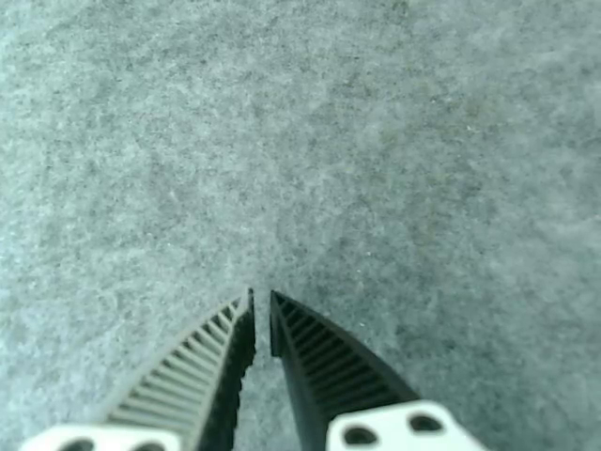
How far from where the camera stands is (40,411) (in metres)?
0.138

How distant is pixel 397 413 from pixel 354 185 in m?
0.093

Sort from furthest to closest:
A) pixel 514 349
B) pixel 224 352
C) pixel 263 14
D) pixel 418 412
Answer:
1. pixel 263 14
2. pixel 514 349
3. pixel 224 352
4. pixel 418 412

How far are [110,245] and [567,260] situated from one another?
159 millimetres

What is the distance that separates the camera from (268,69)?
0.559 feet

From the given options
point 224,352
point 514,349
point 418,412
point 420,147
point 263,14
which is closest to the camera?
point 418,412

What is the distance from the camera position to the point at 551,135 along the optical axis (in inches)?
6.15

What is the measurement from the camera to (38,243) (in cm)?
15.5

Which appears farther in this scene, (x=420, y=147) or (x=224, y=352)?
(x=420, y=147)

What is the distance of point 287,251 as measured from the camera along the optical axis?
14.9 centimetres

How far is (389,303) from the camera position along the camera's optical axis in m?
0.142

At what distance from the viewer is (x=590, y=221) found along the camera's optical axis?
147 mm

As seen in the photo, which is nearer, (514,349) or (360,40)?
(514,349)

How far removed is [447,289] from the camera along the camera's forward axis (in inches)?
5.61

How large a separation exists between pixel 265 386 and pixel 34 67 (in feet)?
0.523

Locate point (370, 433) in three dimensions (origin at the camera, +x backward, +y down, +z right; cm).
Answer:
(-7.2, 3.5, 1.2)

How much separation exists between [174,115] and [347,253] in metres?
0.087

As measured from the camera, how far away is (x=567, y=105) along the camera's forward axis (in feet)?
0.523

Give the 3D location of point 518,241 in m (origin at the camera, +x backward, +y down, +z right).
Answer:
(-0.146, 0.005, 0.075)

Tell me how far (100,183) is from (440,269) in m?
0.128

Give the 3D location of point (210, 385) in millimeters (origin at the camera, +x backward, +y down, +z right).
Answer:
(-89, 33, -18)

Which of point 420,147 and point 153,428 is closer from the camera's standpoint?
point 153,428
